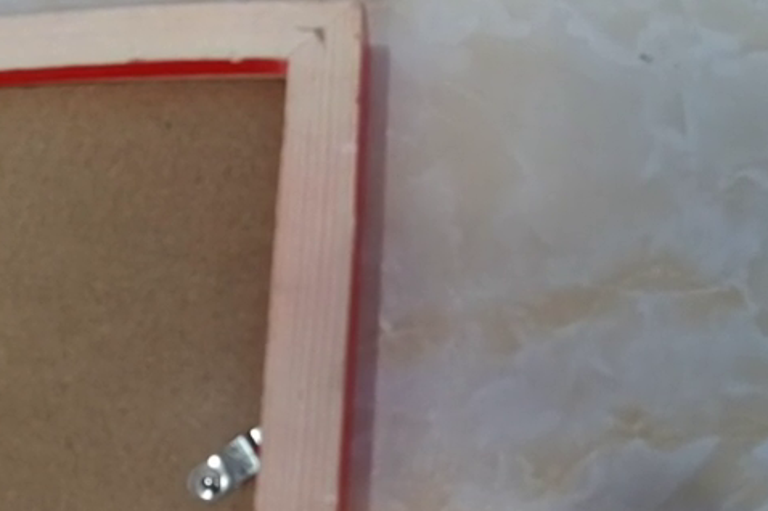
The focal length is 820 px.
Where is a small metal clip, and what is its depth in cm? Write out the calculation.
Pixel: (233, 466)
Endpoints: (193, 495), (259, 447)
Size in the image = √((259 - 193)² + (495 - 447)²) = 82 px
Real size ≈ 1.7 cm
Depth = focal length · real size / size in the image = 820 · 1.7 / 82 = 17.0 cm
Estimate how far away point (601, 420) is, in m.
0.17
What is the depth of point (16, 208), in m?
0.19
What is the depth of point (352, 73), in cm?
17.2
